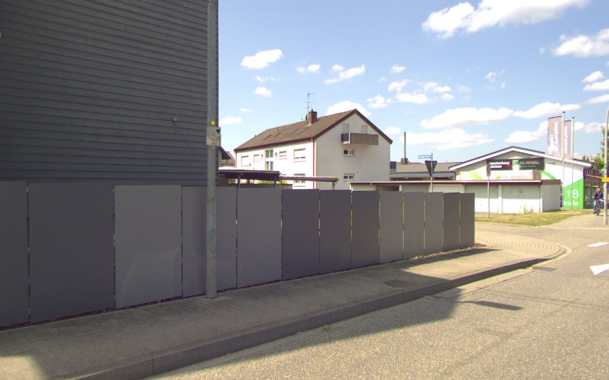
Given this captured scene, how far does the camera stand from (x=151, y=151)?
813 cm

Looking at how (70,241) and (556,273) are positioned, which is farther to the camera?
(556,273)

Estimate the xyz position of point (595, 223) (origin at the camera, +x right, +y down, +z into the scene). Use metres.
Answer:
(14.15, 1.56, 22.40)

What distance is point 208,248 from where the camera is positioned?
5504 millimetres

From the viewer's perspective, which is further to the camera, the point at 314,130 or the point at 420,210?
the point at 314,130

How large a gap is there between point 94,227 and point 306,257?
355 centimetres

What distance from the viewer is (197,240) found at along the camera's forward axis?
5544 millimetres

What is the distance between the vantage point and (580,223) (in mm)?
22111

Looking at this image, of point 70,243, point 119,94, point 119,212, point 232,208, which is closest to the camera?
point 70,243

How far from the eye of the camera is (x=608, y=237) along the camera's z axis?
15986mm

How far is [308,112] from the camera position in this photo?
53.4 m

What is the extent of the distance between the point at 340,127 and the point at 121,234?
44398mm

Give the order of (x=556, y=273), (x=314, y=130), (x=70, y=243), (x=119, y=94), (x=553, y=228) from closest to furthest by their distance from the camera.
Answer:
(x=70, y=243), (x=119, y=94), (x=556, y=273), (x=553, y=228), (x=314, y=130)

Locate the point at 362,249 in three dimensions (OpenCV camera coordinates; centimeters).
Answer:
(108, 110, 821)

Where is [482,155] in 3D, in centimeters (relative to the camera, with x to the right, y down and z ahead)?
(1956, -370, 4931)

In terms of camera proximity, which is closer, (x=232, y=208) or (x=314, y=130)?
(x=232, y=208)

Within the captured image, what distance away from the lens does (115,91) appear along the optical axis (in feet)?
24.9

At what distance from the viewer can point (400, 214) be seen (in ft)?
30.1

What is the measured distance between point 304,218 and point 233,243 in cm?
150

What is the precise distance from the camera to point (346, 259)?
7.87 metres

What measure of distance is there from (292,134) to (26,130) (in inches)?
1803

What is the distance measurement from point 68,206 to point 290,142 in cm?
4668

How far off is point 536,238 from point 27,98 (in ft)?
50.5
